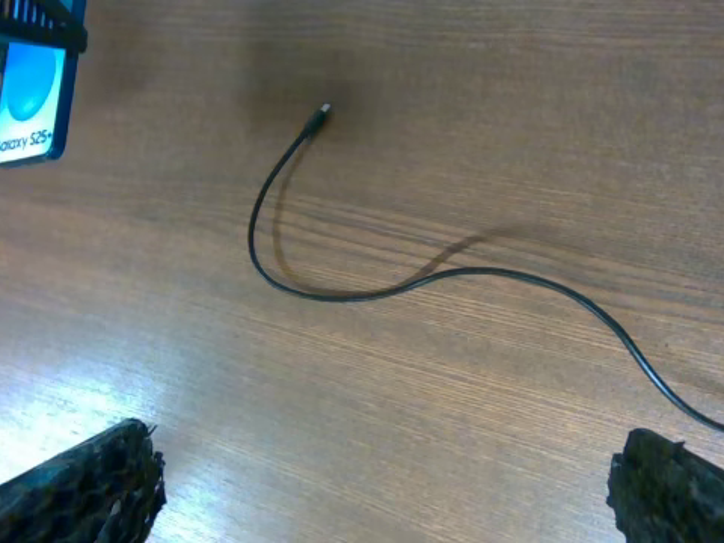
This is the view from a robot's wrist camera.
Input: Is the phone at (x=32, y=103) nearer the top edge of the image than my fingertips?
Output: Yes.
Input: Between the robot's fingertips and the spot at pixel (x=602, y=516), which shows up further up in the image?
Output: The robot's fingertips.
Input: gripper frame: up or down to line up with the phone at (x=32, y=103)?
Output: Up.
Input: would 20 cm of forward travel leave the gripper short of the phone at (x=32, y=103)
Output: Yes.
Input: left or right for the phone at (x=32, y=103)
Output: Left.
